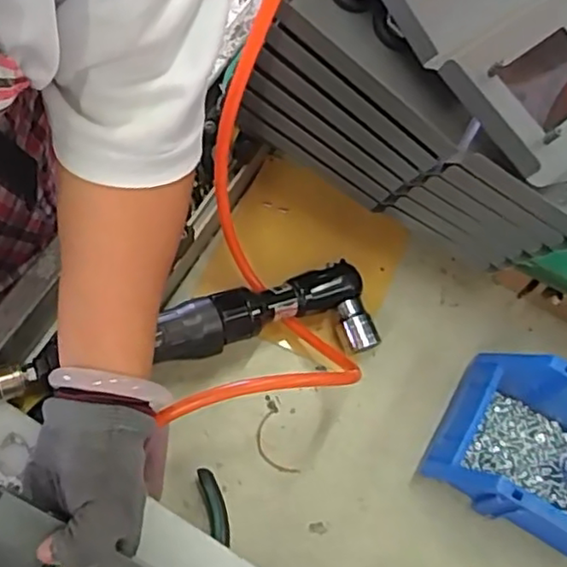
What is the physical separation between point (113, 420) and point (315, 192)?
0.312 meters

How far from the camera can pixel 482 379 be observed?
1.599ft

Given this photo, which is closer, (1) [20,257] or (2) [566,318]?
(1) [20,257]

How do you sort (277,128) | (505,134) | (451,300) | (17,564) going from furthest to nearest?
(451,300) > (277,128) > (505,134) > (17,564)

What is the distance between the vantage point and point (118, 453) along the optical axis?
0.319 m

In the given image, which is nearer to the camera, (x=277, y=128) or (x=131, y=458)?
(x=131, y=458)

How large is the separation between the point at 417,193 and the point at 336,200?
0.500 feet

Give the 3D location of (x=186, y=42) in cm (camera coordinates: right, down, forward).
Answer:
(-4.7, -11.4, 30.1)

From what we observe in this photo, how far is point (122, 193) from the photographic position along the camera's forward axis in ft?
1.050

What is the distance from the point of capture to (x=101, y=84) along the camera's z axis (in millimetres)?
302

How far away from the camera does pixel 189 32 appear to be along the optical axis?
30.0 cm

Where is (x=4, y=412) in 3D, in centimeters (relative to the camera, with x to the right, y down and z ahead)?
(-17.8, 8.2, 38.6)

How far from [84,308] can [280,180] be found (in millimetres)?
279

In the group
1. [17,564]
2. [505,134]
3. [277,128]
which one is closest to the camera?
[17,564]

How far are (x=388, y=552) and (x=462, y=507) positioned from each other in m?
0.066

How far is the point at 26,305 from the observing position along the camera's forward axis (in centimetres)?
41.6

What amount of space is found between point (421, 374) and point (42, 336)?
0.961 ft

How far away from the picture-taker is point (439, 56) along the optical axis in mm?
371

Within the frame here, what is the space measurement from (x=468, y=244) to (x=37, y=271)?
0.289 m

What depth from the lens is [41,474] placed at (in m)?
0.333

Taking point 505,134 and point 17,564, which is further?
point 505,134

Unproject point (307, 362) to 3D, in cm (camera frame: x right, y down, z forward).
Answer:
(1.6, 6.2, 50.3)

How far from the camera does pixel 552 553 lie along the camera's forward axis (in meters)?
0.470
